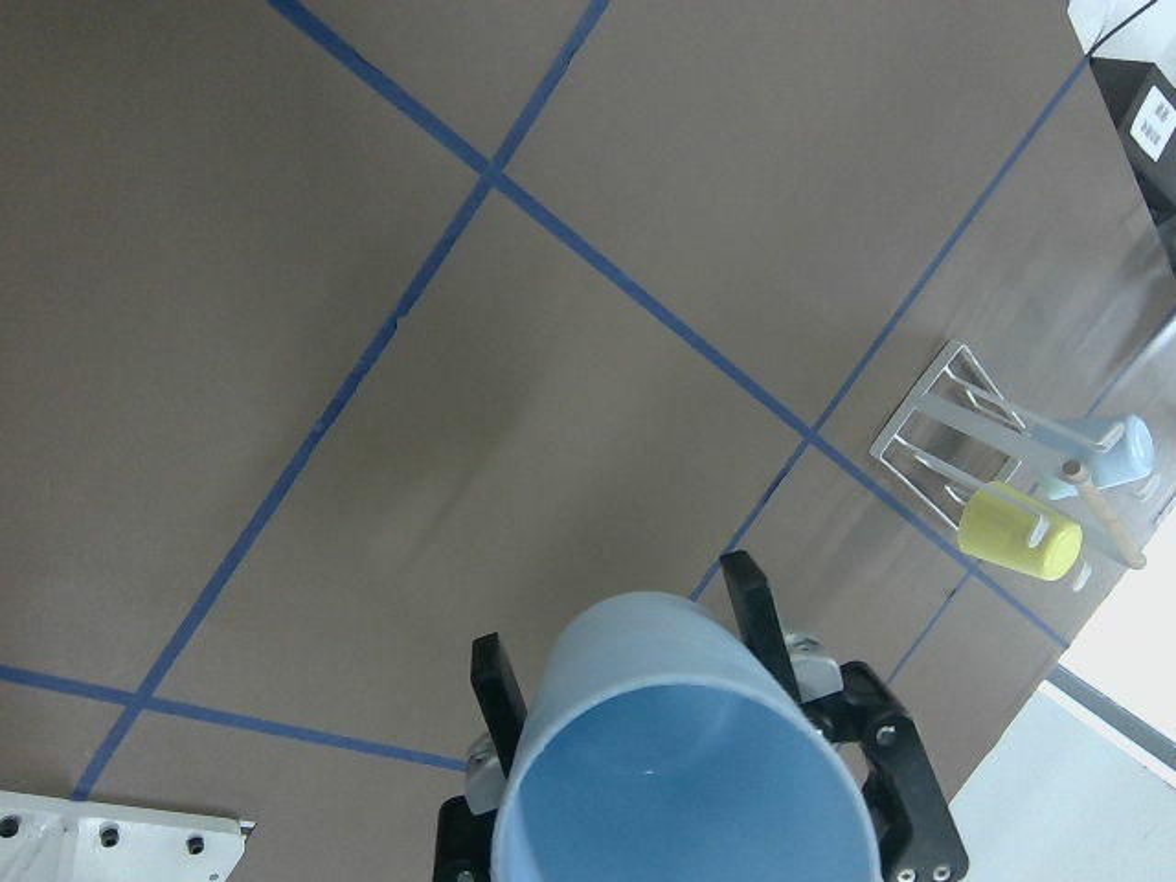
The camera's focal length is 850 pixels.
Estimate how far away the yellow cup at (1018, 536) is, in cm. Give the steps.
Real size ≈ 7.0 cm
Edge pixels: (1003, 567), (1037, 499)
Apparent size = sqrt((1037 - 1003)^2 + (567 - 499)^2) = 76 px
Distance = focal length * real size / apparent size = 850 * 7.0 / 76 = 78.3 cm
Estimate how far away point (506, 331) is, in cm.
56.0
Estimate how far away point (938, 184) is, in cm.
70.7
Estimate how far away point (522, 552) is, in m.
0.650
